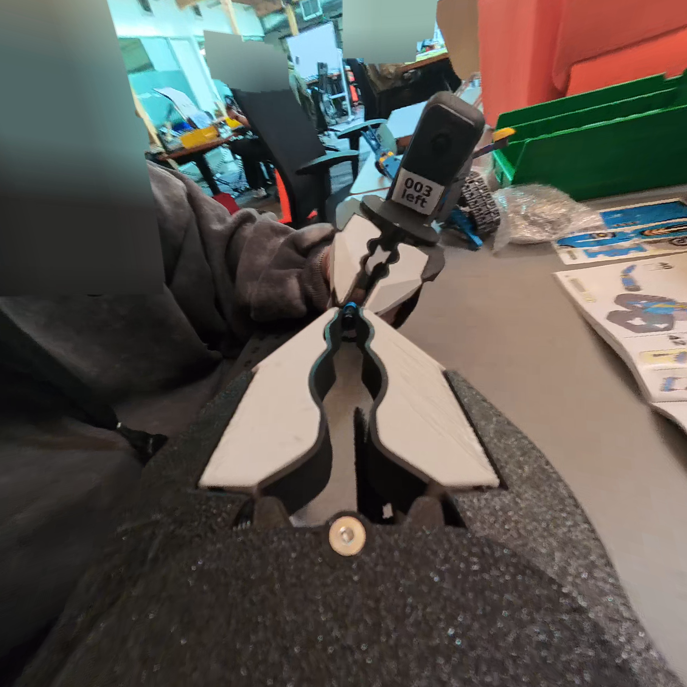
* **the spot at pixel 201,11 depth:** 5013 millimeters
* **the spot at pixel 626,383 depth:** 239 millimeters
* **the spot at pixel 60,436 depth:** 244 millimeters
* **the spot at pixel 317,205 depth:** 1299 millimeters
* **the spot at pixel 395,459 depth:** 68 millimeters
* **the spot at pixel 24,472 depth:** 221 millimeters
